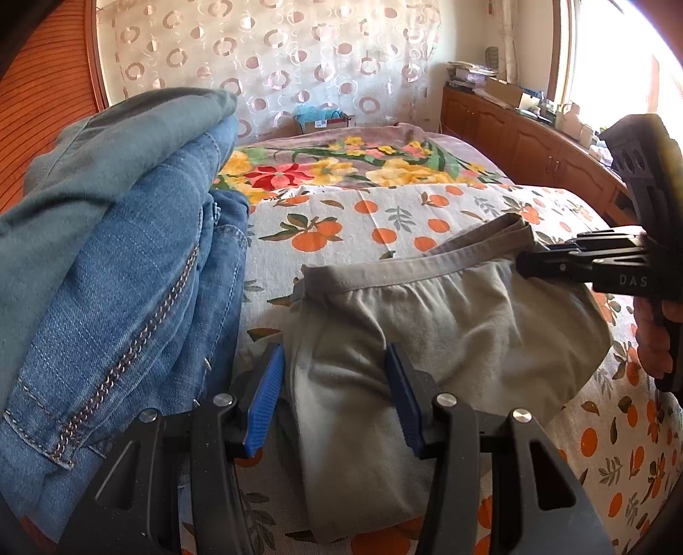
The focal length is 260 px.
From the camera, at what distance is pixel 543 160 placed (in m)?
1.017

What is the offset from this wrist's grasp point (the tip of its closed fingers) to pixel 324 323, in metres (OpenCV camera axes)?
(-0.005, -0.016, 0.002)

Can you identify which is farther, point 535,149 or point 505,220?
point 535,149

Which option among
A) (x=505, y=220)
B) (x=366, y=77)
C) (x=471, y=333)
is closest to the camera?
(x=471, y=333)

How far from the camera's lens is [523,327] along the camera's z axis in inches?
5.54

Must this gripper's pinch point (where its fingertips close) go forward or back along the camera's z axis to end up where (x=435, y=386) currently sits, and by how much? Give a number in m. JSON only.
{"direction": "back", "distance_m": 0.045}

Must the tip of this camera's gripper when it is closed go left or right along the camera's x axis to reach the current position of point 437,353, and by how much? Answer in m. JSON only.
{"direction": "right", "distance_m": 0.054}

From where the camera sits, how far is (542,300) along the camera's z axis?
15.1 centimetres

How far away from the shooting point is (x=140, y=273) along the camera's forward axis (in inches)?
2.78

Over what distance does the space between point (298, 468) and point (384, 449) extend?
42mm

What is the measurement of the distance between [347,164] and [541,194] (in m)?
0.713

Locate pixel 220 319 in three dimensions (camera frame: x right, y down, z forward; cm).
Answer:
(-5.8, 1.7, 12.4)

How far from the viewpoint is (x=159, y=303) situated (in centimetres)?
7.8

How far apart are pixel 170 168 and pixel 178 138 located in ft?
0.045

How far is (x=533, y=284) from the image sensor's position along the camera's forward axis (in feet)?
0.515

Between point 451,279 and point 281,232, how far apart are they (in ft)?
0.459

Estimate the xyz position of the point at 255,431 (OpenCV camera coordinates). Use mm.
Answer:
(-25, 45, 70)

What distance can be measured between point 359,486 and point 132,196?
0.151 metres

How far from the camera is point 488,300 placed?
0.482 feet

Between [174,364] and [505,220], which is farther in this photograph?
[505,220]

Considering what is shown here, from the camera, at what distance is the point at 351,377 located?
12.0 cm

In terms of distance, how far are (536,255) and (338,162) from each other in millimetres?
856

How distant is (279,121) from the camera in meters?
1.567

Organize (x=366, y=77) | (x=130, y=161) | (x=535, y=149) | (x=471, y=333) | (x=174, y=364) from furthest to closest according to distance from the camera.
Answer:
(x=366, y=77), (x=535, y=149), (x=471, y=333), (x=174, y=364), (x=130, y=161)

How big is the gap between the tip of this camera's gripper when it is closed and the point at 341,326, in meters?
0.015

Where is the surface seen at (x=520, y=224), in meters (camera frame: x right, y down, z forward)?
(0.137, -0.046, 0.157)

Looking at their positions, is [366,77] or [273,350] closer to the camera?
[273,350]
